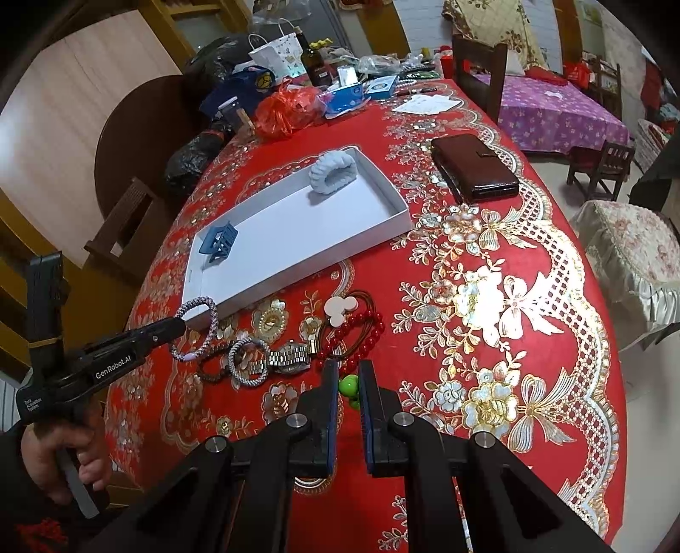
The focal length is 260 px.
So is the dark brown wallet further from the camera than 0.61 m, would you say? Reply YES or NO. NO.
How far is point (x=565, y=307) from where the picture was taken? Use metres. 0.191 m.
